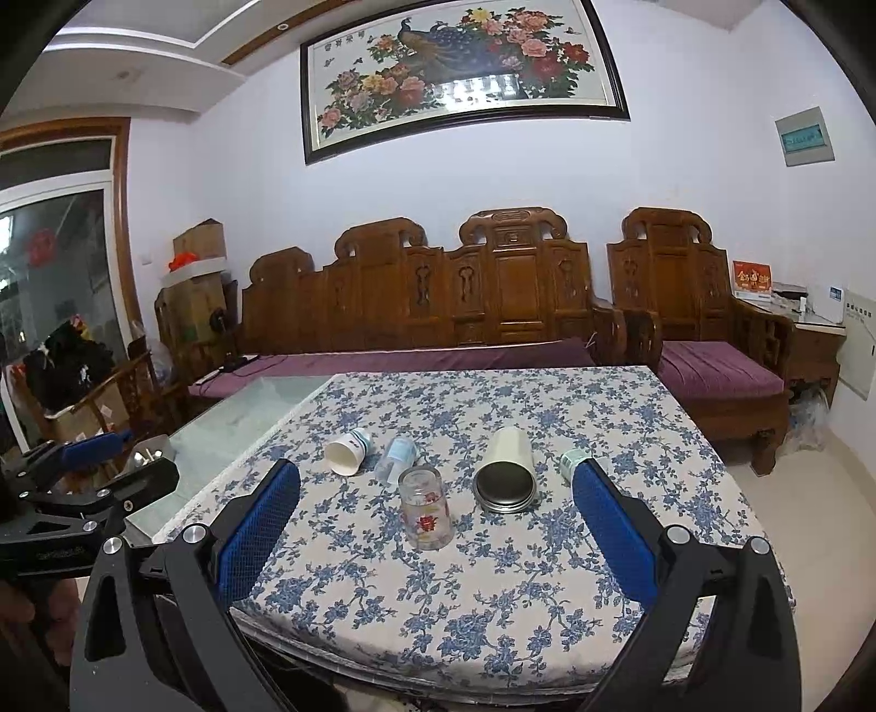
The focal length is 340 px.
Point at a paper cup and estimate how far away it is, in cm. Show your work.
Location: (345, 453)
Endpoints: (340, 435), (359, 467)
Size in the image = √((359 - 340)² + (467 - 435)²) = 37 px
True size ≈ 6.5 cm
Distance from the camera = focal length · true size / size in the image = 340 · 6.5 / 37 = 59.7 cm
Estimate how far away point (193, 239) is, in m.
1.741
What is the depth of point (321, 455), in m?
0.649
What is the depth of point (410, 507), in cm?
38.2
